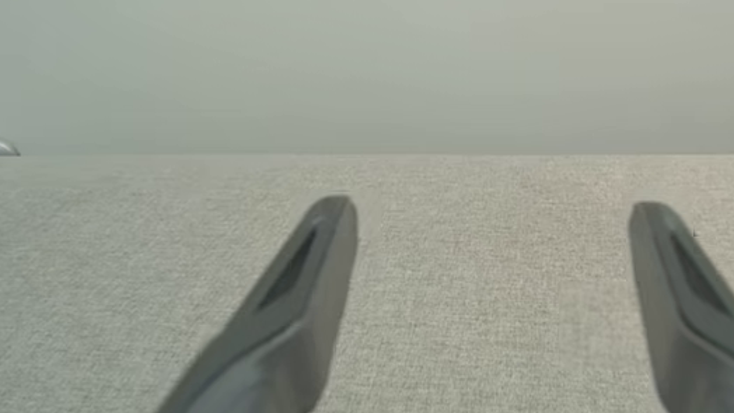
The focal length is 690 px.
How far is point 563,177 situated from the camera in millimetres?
390

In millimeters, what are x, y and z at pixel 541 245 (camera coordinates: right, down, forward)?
(85, 19, 332)

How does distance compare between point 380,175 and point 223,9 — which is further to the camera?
point 223,9

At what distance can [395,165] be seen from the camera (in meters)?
0.432

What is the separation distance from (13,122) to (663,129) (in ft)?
2.312

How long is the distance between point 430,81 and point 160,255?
329 millimetres

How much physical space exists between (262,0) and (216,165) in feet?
0.771

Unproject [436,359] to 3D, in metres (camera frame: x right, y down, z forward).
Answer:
(0.028, 0.061, 0.280)

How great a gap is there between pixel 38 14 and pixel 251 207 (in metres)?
0.463

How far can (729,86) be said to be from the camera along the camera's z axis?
1.749 ft

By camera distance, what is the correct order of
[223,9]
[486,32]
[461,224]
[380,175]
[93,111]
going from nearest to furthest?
1. [461,224]
2. [380,175]
3. [486,32]
4. [223,9]
5. [93,111]

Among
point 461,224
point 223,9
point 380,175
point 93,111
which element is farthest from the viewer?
point 93,111

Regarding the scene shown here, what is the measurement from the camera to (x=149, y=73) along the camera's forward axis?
28.66 inches

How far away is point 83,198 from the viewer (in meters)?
0.449

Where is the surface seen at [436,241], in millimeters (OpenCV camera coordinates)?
(35, 18, 348)

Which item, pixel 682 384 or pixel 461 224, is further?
pixel 461 224

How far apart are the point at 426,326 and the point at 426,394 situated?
36 millimetres

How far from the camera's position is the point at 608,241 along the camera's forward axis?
329 millimetres

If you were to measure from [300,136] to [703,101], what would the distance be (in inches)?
15.20

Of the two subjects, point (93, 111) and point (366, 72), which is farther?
point (93, 111)

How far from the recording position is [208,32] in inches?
26.61

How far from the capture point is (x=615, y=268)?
0.312m

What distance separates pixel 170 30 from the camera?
2.259 ft
